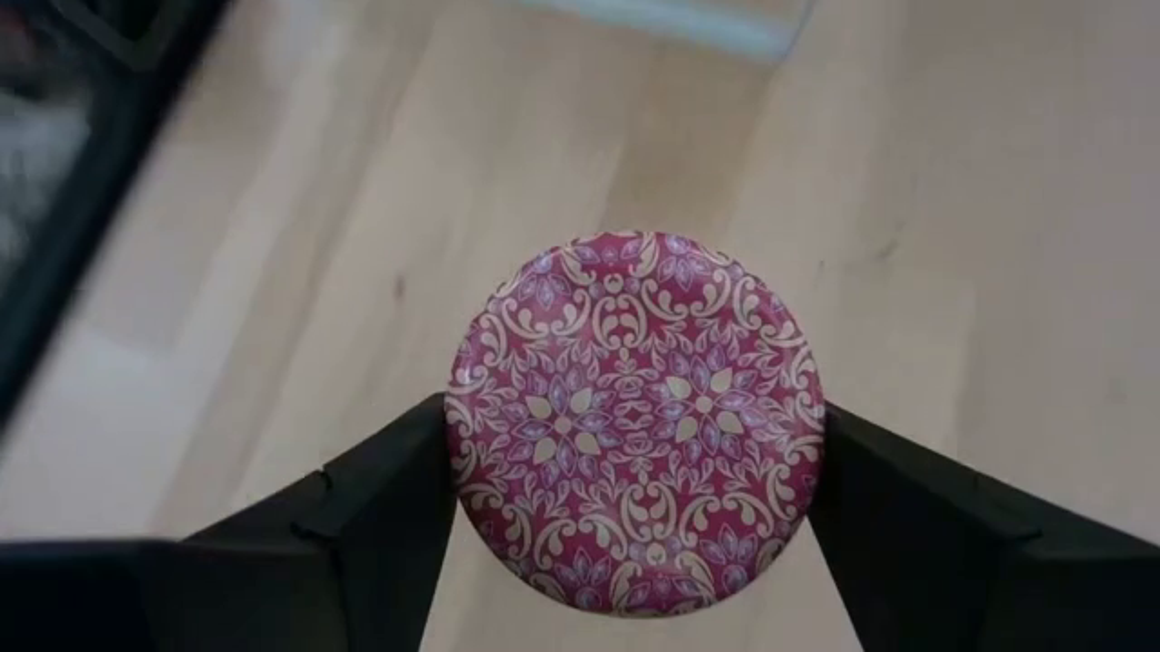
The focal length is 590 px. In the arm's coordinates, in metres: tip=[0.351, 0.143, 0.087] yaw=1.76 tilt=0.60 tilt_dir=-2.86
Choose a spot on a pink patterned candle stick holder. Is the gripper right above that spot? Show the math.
Pink patterned candle stick holder: at (635, 421)
Where the gripper would land: (634, 424)
Error right in the image ≈ 0.000 m
Error up in the image ≈ -0.001 m
Image right, in the arm's axes = (cos(yaw), sin(yaw)) = (cos(1.76), sin(1.76)) = (-0.188, 0.982)
Image up, in the arm's axes = (-sin(yaw), cos(yaw)) = (-0.982, -0.188)
Move = error right * image right + error up * image up = 0.000 * (-0.188, 0.982) + (-0.001) * (-0.982, -0.188) = (0.001, 0.000) m
Goal = tip + move = (0.351, 0.143) + (0.001, 0.000) = (0.352, 0.143) m
Length of the move = sqrt(0.001^2 + 0.000^2) = 0.001 m
Lined up (within 0.02 m)? 0.001 < 0.02, so yes
